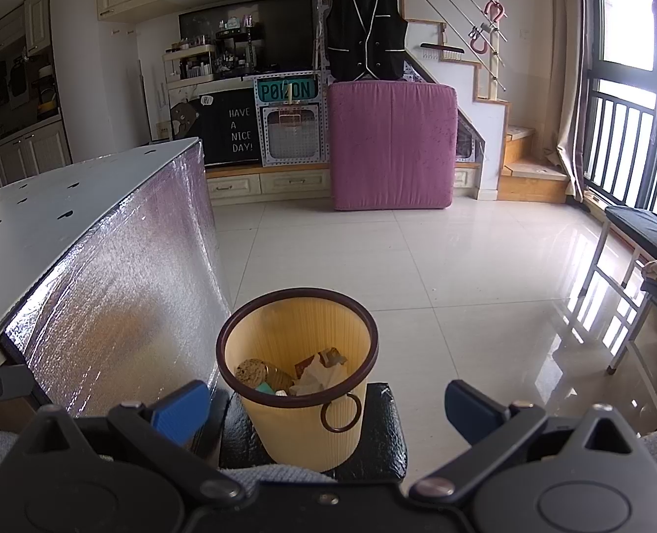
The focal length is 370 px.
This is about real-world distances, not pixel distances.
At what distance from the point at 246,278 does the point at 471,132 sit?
165.9 cm

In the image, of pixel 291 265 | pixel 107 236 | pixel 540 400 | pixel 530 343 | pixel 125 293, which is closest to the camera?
pixel 107 236

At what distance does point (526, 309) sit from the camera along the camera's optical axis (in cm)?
136.6

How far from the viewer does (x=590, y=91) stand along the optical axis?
2.014 metres

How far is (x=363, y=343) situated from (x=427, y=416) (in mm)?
557

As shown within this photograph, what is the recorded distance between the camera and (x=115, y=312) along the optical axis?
410 millimetres

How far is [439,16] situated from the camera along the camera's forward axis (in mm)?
1746

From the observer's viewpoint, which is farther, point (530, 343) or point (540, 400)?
point (530, 343)

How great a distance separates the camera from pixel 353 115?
1908 millimetres

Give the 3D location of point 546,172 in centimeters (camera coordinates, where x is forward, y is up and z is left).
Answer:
(226.6, 70.6, -156.3)

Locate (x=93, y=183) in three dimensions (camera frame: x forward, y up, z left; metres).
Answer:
(0.553, 0.158, 0.421)

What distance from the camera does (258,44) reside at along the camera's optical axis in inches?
84.07

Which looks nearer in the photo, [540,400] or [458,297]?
[540,400]

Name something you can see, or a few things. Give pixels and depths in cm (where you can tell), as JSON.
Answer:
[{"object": "yellow bin", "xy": [298, 379]}, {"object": "black mat", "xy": [387, 443], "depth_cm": 66.9}]

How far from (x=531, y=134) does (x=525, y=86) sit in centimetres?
40.1

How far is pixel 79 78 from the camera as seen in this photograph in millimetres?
1842

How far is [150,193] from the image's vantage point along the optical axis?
1.691ft

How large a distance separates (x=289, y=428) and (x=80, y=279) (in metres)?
0.359
